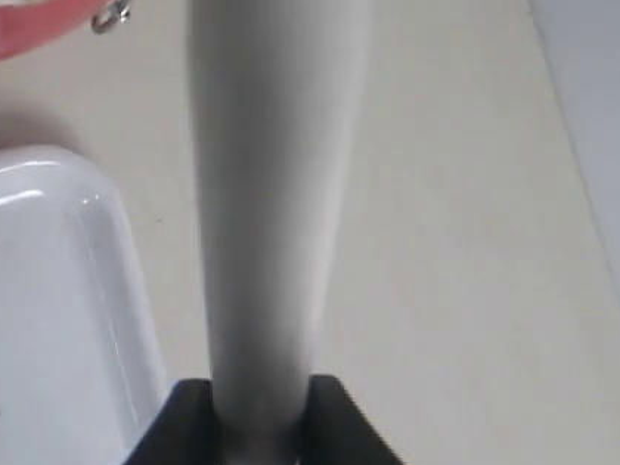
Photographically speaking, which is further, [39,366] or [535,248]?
[535,248]

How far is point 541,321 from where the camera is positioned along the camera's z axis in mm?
470

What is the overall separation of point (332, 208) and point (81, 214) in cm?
12.2

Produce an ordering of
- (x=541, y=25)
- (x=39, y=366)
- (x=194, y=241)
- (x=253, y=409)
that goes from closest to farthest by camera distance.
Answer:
(x=253, y=409) → (x=39, y=366) → (x=194, y=241) → (x=541, y=25)

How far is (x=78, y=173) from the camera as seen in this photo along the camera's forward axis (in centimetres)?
26.3

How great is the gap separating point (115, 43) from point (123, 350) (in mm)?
119

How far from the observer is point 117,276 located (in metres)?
0.279

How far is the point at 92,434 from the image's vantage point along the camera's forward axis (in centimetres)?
27.6

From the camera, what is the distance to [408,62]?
371 millimetres

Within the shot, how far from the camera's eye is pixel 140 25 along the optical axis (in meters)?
0.274

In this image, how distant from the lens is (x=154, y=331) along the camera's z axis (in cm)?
29.2

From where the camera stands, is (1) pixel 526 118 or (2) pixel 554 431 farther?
(2) pixel 554 431

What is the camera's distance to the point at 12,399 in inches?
9.95

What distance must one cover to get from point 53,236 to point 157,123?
2.40 inches

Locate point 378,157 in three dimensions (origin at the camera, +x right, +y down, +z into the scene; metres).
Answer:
(0.034, -0.037, 0.365)

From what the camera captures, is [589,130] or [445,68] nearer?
[445,68]

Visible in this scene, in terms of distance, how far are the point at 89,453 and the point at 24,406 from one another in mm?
35

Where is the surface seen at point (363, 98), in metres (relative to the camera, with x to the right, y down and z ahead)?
(0.026, -0.065, 0.354)

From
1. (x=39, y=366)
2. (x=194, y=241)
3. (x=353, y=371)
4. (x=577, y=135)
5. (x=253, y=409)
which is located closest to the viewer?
(x=253, y=409)

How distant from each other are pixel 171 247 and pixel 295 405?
0.198 metres

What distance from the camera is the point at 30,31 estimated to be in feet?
0.573

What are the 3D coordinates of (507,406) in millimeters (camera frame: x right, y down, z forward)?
(118, 106, 456)
